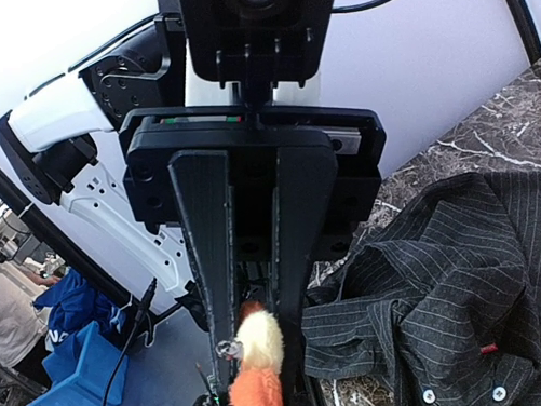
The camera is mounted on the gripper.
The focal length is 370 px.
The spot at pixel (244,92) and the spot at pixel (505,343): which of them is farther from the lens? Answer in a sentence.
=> It's the spot at pixel (505,343).
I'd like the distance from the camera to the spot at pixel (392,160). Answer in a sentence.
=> The camera is 0.643 metres from the spot at pixel (392,160).
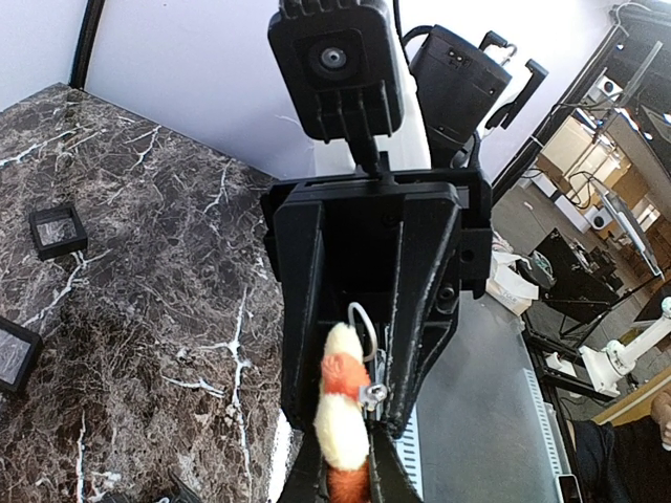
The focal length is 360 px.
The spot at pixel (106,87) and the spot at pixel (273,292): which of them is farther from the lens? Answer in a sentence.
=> It's the spot at pixel (106,87).
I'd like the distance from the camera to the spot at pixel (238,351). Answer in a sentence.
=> The camera is 0.415 metres from the spot at pixel (238,351).
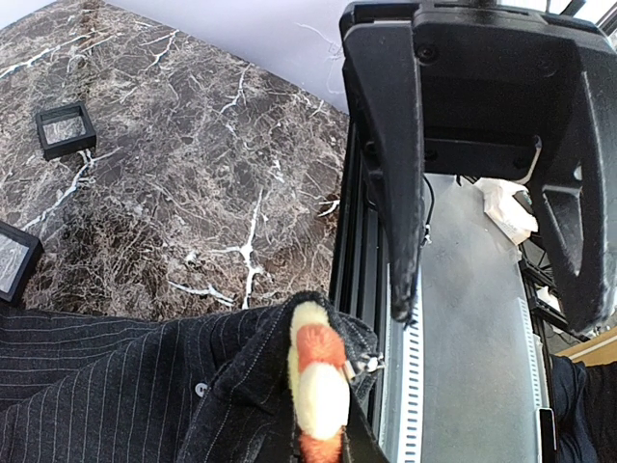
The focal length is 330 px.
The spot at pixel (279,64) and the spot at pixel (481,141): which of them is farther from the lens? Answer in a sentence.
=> It's the spot at pixel (279,64).
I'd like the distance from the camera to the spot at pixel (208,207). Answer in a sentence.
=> The camera is 0.383 metres from the spot at pixel (208,207).
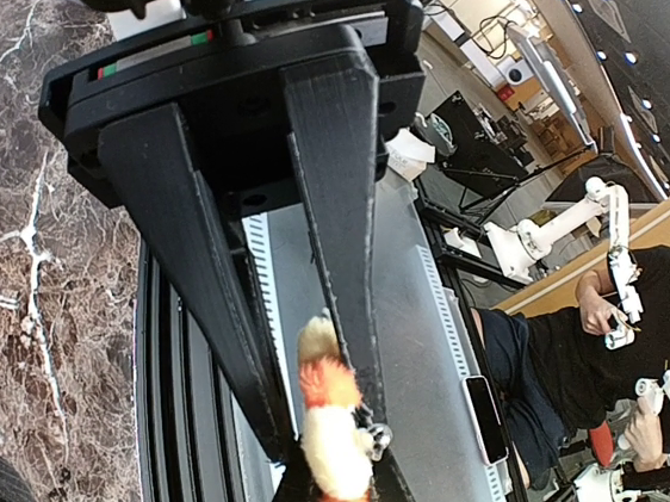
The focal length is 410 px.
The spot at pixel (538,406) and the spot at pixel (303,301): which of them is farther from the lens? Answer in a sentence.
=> It's the spot at pixel (538,406).
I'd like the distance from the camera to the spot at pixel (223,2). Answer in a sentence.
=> The camera is 0.076 metres from the spot at pixel (223,2).
